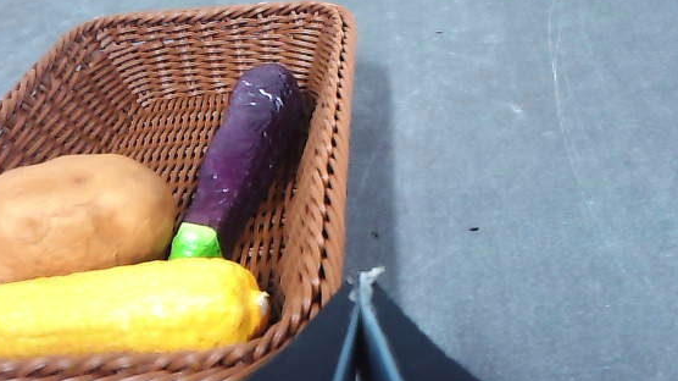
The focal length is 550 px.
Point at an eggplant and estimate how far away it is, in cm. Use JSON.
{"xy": [255, 138], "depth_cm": 28.7}
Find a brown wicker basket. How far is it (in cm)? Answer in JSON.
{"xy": [135, 84], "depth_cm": 38.9}
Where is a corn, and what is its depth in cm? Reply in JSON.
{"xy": [190, 303], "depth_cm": 20.0}
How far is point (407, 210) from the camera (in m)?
0.304
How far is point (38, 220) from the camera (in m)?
0.218
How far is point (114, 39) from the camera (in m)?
0.376
